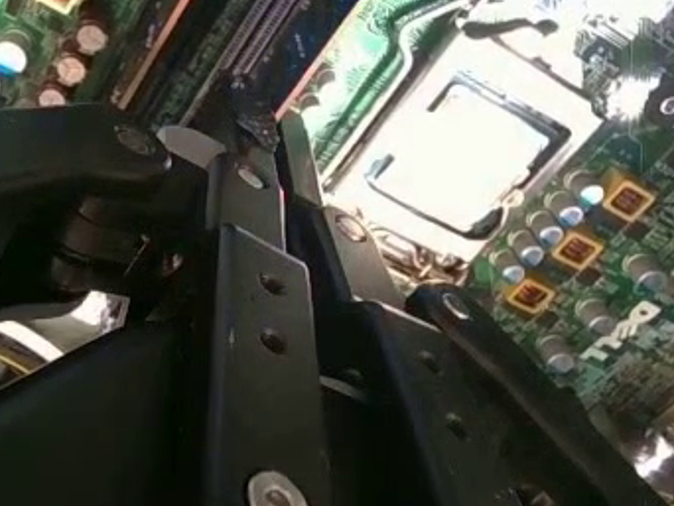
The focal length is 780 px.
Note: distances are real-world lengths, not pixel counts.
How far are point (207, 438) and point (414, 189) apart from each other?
0.141 m

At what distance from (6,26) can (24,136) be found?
84mm

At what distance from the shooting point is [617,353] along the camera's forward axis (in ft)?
0.837

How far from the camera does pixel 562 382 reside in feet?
0.853

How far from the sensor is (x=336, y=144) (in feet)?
0.638

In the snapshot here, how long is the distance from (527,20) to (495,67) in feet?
0.041

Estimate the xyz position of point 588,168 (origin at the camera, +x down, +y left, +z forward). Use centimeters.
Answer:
(-2.2, -6.3, 20.8)

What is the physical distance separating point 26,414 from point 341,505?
0.032 m

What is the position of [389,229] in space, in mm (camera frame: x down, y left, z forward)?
(-7, -13, 210)

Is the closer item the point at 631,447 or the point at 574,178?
the point at 574,178

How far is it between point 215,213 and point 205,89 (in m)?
0.074

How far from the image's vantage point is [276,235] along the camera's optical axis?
11.2 cm

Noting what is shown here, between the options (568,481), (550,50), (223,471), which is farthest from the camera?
(550,50)

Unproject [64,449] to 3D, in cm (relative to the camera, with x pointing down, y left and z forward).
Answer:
(1.7, 2.4, 6.7)

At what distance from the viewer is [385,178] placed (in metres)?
0.199

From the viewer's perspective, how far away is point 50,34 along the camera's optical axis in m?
0.164

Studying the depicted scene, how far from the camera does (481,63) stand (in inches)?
7.25

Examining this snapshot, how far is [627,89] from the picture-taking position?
198 millimetres

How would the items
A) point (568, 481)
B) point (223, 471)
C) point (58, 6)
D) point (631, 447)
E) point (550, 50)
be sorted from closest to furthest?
1. point (223, 471)
2. point (568, 481)
3. point (58, 6)
4. point (550, 50)
5. point (631, 447)

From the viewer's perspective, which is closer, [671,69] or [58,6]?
[58,6]

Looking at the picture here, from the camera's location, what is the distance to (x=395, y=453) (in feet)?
0.281
